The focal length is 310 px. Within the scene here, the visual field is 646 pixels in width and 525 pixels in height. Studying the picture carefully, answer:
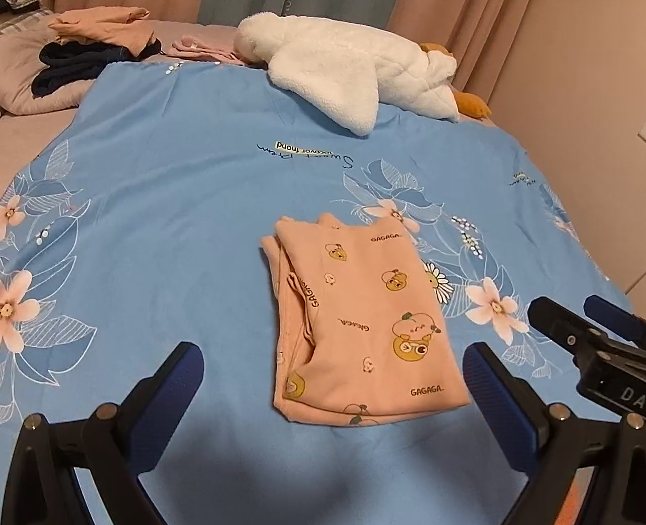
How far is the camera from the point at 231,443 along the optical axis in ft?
0.67

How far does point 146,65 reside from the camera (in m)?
0.48

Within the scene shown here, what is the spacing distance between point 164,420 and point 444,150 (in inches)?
27.49

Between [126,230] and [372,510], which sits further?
[126,230]

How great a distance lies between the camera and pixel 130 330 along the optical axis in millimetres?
242

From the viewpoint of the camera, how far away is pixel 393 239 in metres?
0.35

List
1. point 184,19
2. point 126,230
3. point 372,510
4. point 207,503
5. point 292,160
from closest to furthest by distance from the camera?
point 207,503, point 372,510, point 126,230, point 292,160, point 184,19

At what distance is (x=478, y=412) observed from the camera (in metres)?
0.26

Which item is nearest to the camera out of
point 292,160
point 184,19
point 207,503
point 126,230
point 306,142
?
point 207,503

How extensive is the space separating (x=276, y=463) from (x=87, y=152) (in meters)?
0.52

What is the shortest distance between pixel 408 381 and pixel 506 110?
1.64 meters

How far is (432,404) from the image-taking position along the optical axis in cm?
23.9

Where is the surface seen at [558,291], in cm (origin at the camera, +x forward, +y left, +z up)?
(44.7, -42.8, -5.5)

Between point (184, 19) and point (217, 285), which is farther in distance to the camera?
point (184, 19)

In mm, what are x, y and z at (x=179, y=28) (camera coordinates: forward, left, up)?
(804, 536, 844)

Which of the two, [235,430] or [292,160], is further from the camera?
[292,160]

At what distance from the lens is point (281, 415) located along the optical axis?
0.752 ft

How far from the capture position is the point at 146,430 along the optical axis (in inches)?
2.63

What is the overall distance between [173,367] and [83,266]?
27.9 cm

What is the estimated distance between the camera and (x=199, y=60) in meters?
0.60

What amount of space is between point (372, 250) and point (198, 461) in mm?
272

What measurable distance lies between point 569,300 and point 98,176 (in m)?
0.82

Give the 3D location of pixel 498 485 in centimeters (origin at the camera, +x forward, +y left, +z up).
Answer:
(21.0, -16.9, -22.1)
